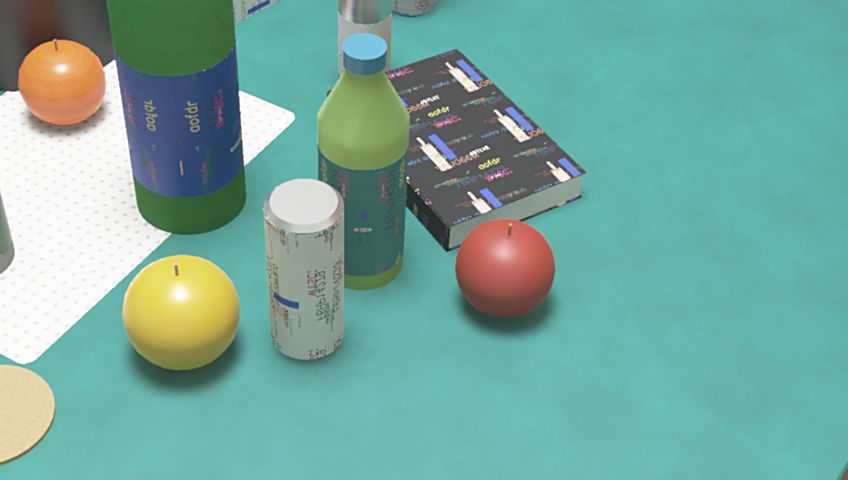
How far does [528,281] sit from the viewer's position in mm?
925

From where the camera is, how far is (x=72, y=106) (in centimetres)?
107.2

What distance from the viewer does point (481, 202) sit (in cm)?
101.8

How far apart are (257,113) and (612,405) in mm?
421

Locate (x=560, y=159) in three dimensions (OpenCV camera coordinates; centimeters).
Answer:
(11.2, -6.6, 106.1)

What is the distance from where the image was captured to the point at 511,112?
1.103m

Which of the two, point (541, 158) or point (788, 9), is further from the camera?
point (788, 9)

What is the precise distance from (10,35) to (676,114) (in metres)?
0.583

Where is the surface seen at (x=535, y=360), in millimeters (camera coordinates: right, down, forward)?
(81, 88, 939)

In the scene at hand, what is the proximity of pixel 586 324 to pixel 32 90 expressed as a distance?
1.615ft

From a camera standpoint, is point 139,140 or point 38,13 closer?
point 139,140

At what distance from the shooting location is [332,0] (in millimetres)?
1262

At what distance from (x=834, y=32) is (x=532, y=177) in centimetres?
41.1

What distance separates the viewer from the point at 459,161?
1053 mm

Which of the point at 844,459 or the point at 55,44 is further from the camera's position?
the point at 55,44

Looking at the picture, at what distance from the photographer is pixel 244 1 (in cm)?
121.9

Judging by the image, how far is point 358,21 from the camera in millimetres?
1096
